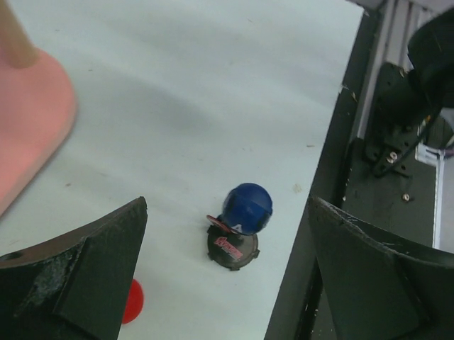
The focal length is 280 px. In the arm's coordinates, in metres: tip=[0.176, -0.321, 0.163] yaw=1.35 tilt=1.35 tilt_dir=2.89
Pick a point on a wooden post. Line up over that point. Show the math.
Wooden post: at (19, 52)
Going straight down, the gripper lands at: (204, 255)
Offset right in the picture ≈ -0.210 m
Offset up in the picture ≈ 0.195 m
Picture right, in the arm's axes = (cos(yaw), sin(yaw)) = (cos(1.35), sin(1.35)) = (0.219, 0.976)
Picture up, in the arm's axes = (-sin(yaw), cos(yaw)) = (-0.976, 0.219)
Move = offset right · picture right + offset up · picture up = -0.210 · (0.219, 0.976) + 0.195 · (-0.976, 0.219) = (-0.236, -0.162) m
Target = tip + move = (0.176, -0.321) + (-0.236, -0.162) = (-0.060, -0.483) m
Length of the move = √((-0.236)² + (-0.162)²) = 0.286 m
Lined up before moving (within 0.02 m)? 0.286 ≥ 0.02, so no
